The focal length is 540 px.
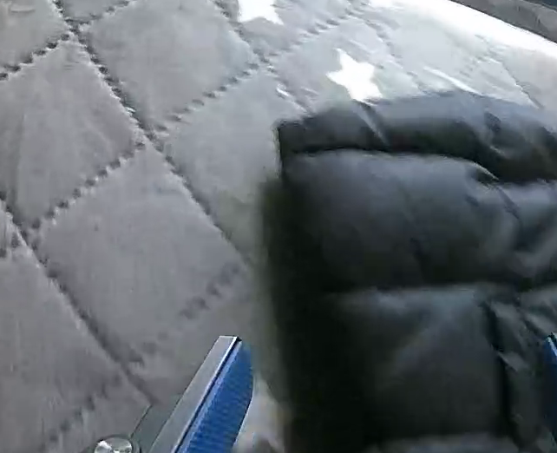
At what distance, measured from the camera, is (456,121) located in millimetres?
204

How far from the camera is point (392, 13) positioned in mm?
260

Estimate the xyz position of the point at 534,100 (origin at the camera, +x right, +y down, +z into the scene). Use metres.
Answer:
(0.143, -0.072, 0.273)

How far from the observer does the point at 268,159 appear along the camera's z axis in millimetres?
216

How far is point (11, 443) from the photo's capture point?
0.498ft

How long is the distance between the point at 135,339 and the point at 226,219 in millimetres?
57

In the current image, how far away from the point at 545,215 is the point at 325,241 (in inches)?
3.52

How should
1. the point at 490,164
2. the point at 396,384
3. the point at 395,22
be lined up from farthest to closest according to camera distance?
the point at 395,22 → the point at 490,164 → the point at 396,384

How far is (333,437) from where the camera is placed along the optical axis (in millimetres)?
178

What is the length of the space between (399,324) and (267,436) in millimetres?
67

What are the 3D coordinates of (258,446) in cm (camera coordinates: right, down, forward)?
(-1.0, 7.9, 18.2)

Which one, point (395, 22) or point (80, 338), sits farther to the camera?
point (395, 22)

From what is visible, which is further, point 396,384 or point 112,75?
point 112,75

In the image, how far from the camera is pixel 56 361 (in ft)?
0.558

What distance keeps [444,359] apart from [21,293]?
0.470 feet

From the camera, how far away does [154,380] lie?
17.9cm

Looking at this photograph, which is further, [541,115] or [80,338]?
[541,115]

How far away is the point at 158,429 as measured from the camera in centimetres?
9.1

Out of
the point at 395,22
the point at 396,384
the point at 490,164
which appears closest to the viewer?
the point at 396,384

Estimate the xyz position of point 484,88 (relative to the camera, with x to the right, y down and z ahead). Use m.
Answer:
(0.109, -0.074, 0.265)

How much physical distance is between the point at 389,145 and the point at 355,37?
81mm

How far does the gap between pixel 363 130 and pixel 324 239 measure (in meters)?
0.048

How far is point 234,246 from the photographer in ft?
0.661
